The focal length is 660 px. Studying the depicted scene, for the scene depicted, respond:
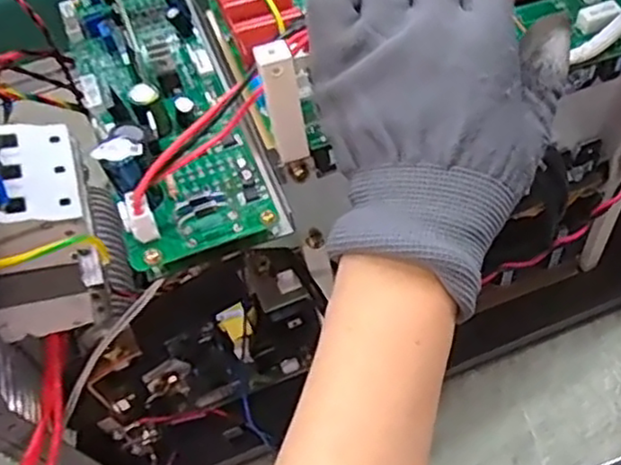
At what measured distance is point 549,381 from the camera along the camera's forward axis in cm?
46.3

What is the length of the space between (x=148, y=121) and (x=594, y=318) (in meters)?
0.36

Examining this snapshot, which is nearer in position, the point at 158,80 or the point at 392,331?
the point at 392,331

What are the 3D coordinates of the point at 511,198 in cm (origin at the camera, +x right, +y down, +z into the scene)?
(8.2, -1.4, 25.8)

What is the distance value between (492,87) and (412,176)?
4.5 cm

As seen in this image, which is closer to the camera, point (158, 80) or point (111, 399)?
point (158, 80)

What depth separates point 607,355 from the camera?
0.47 meters

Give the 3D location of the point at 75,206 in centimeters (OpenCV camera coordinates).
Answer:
(-8.9, -1.0, 28.3)

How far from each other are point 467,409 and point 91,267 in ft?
0.95

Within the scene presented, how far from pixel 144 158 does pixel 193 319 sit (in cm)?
26.0

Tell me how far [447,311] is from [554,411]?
260 millimetres

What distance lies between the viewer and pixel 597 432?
43.6 cm

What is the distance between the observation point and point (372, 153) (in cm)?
25.7

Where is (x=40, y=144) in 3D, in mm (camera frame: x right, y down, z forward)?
(-106, -36, 300)

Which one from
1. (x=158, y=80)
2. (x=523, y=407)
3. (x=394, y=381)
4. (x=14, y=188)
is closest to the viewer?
(x=394, y=381)

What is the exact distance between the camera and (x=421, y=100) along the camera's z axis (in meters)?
0.24

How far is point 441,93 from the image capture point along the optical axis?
0.793 ft

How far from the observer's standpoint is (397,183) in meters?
0.25

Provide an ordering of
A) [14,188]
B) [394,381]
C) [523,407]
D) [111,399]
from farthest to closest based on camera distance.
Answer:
1. [523,407]
2. [111,399]
3. [14,188]
4. [394,381]

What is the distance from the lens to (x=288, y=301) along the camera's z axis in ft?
1.28

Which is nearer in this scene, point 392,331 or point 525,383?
point 392,331

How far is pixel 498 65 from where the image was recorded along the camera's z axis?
243 mm

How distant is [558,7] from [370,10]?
134 millimetres
